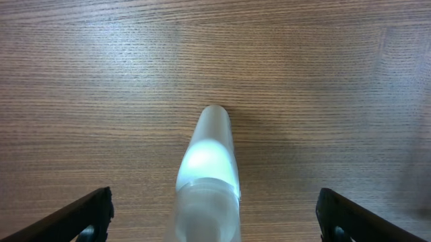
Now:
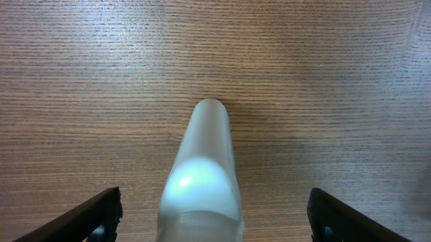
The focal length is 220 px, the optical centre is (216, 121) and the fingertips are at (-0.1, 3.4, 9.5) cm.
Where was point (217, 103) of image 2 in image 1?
[220, 108]
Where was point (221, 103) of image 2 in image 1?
[224, 109]
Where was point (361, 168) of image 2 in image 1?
[347, 167]
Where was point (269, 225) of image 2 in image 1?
[267, 221]
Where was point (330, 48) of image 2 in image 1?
[314, 63]
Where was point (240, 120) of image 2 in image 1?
[240, 124]
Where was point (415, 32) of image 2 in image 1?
[383, 51]
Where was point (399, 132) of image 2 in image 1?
[378, 135]
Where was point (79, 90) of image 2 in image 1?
[106, 97]
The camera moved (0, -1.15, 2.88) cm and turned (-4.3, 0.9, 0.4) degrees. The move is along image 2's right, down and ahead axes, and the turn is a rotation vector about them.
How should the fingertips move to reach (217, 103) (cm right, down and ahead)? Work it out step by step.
In image 1: (220, 108)
Lens distortion: small
With the camera's turn undone = (220, 108) rotated by (4.3, -0.9, -0.4) degrees = (216, 91)
Parallax in y = 91 - 103 = -12 px
Pixels from centre = 91 - 121 = -30 px
Depth = (focal length * move down - pixels from centre * move ahead) / parallax = (220 * (-1.15) - (-30) * 2.88) / (-12) = (-253 - (-86.4)) / (-12) = -166.6 / (-12) = 13.9 cm
Right of the camera = (x - centre x) * depth / focal length = (217 - 216) * 13.9 / 220 = 0.1 cm
Down from the camera = (y - centre y) * depth / focal length = (103 - 121) * 13.9 / 220 = -1.1 cm
Offset = (right, down, depth) - fingertips = (0.1, -1.1, 13.9) - (-0.1, 3.4, 9.5) = (0.2, -4.5, 4.4) cm
Between the fingers? no
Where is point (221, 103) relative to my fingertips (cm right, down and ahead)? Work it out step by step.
In image 1: (224, 109)
Lens distortion: small
With the camera's turn undone = (224, 109) rotated by (4.3, -0.9, -0.4) degrees = (220, 92)
Parallax in y = 92 - 103 = -11 px
Pixels from centre = 92 - 121 = -29 px
Depth = (focal length * move down - pixels from centre * move ahead) / parallax = (220 * (-1.15) - (-29) * 2.88) / (-11) = (-253 - (-83.52)) / (-11) = -169.48 / (-11) = 15.4 cm
Right of the camera = (x - centre x) * depth / focal length = (221 - 216) * 15.4 / 220 = 0.3 cm
Down from the camera = (y - centre y) * depth / focal length = (103 - 121) * 15.4 / 220 = -1.3 cm
Offset = (right, down, depth) - fingertips = (0.3, -1.3, 15.4) - (-0.1, 3.4, 9.5) = (0.4, -4.7, 5.9) cm
Between the fingers? no
